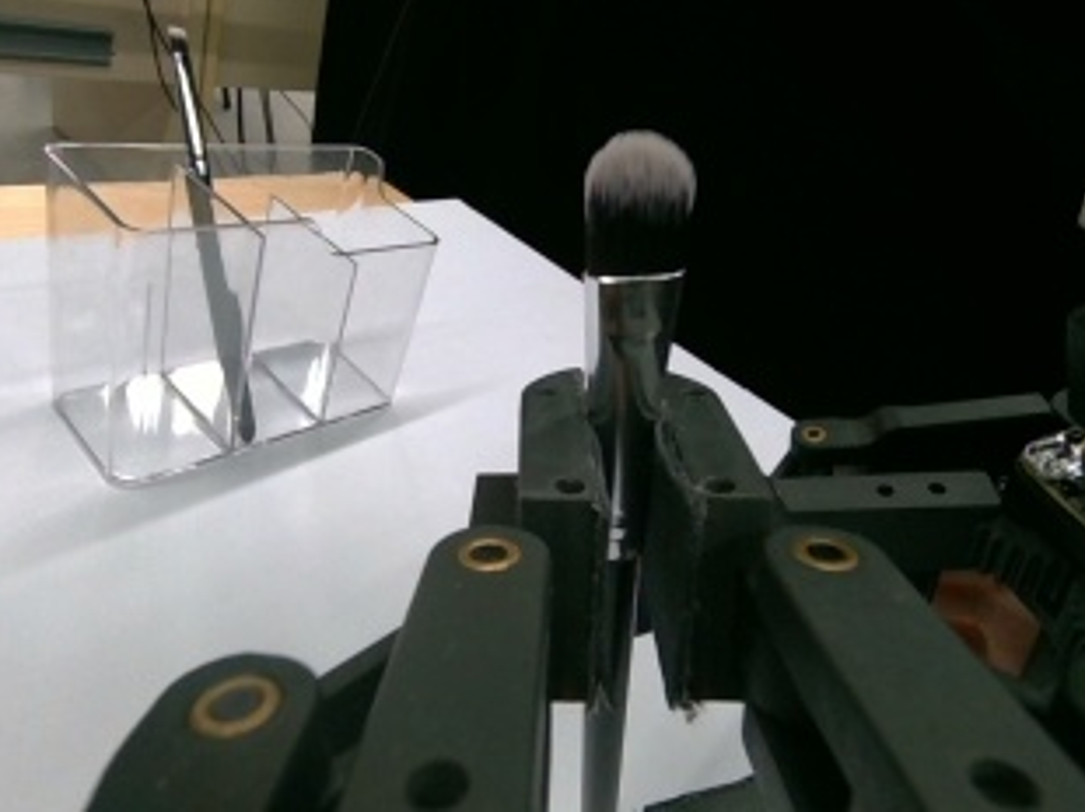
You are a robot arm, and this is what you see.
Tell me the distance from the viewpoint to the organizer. 248 mm
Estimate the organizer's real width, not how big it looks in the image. 132 mm
